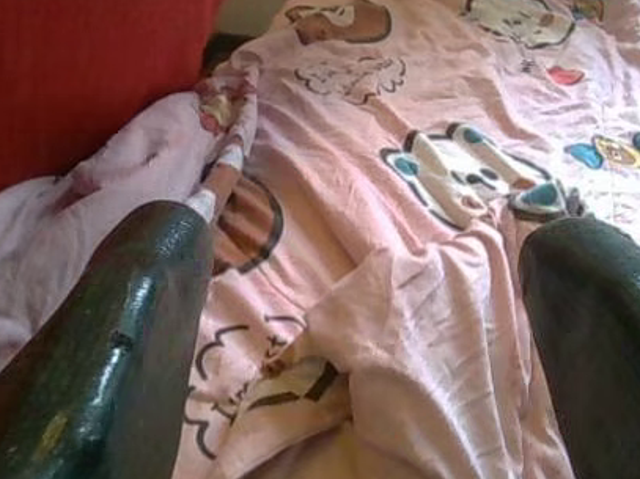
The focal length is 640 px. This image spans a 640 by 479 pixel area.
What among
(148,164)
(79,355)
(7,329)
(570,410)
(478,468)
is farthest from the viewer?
(148,164)

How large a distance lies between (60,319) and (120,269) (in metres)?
0.011

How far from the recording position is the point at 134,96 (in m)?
0.618

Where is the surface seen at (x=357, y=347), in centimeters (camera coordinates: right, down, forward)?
(2.1, 6.2, 36.5)

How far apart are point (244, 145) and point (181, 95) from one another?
4.27 inches

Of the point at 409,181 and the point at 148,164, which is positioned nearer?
the point at 148,164

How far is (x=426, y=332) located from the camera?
1.264ft

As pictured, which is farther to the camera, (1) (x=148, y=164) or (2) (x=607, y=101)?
(2) (x=607, y=101)

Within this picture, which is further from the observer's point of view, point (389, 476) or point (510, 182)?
point (510, 182)

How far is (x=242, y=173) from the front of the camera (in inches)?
24.13

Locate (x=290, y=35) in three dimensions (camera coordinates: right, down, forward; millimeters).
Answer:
(-43, -287, 882)

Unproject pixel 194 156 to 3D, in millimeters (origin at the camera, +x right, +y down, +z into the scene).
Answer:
(-116, -75, 578)

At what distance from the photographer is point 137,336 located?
0.223 feet

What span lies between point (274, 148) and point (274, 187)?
5.9 cm

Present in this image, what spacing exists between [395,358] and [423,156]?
0.363 metres

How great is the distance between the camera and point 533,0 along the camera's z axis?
3.470 ft

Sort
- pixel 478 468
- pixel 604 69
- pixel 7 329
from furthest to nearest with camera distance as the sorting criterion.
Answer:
pixel 604 69
pixel 7 329
pixel 478 468

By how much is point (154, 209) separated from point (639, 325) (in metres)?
0.068

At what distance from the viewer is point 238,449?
14.48 inches

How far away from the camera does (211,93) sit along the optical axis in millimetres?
736

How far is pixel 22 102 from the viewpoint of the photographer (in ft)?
1.511

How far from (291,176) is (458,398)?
0.300m

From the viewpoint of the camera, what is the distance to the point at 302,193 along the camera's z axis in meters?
0.595
